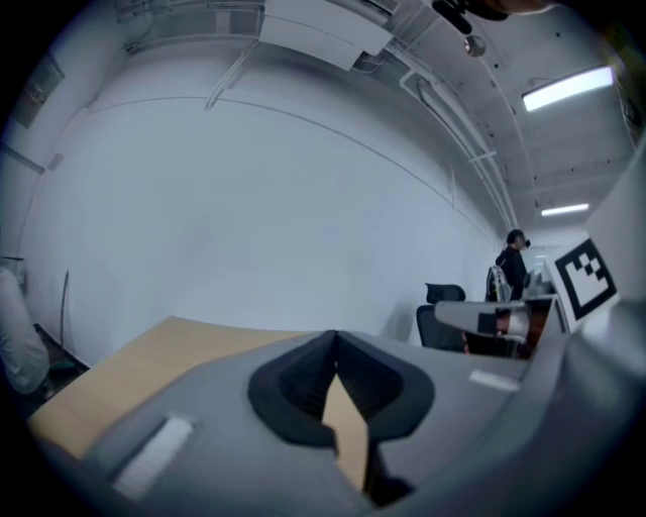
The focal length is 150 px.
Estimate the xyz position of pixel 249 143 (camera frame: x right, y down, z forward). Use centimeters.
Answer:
(-48.0, -70.2, 75.9)

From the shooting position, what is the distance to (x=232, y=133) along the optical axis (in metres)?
0.71

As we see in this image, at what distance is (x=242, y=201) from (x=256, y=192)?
9.5 centimetres

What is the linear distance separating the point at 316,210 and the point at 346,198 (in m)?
0.25

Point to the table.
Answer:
[152,354]

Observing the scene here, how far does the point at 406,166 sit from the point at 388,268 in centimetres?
107.5

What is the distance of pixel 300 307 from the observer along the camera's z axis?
851 mm

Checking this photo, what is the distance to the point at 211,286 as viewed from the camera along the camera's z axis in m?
0.67

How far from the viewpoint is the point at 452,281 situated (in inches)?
62.38

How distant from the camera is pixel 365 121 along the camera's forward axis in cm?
114.3

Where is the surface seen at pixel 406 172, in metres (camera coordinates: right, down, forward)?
(0.780, -0.843, 1.303)

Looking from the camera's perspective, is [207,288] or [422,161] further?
[422,161]

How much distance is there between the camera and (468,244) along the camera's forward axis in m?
1.86

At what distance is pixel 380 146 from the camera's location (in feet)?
3.88

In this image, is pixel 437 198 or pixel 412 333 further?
pixel 437 198

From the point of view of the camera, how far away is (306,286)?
87.3cm

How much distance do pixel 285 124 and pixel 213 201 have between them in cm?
71.9
